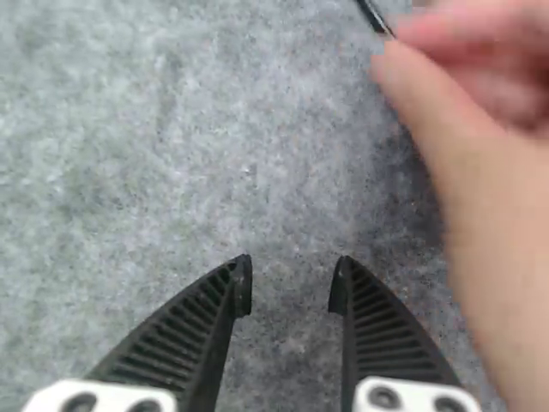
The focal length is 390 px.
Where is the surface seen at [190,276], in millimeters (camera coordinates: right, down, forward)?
(-31, 23, 129)

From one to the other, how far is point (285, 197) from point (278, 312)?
4.0cm

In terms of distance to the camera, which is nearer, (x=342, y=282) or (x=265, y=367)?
(x=342, y=282)

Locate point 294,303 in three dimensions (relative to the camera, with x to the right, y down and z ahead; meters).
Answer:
(0.004, 0.034, 0.136)

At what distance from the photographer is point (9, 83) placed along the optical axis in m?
0.118

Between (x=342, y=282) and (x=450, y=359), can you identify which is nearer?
(x=342, y=282)

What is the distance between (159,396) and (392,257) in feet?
0.325

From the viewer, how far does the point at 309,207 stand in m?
0.139

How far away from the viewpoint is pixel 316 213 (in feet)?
0.459

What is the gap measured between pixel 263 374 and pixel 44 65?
123mm

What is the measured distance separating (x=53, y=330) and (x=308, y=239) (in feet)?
0.282

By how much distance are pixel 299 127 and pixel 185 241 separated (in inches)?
2.24

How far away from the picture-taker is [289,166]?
0.454 feet

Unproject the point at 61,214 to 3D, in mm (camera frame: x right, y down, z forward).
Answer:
(-69, 2, 121)

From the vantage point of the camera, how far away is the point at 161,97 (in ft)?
0.424

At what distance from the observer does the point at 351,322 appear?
9.6 centimetres

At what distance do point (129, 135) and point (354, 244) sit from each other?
87 mm

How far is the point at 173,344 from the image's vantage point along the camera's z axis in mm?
91

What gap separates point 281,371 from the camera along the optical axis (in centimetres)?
13.4

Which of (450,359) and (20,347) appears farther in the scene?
(450,359)

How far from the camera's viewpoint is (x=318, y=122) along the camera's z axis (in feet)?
0.464
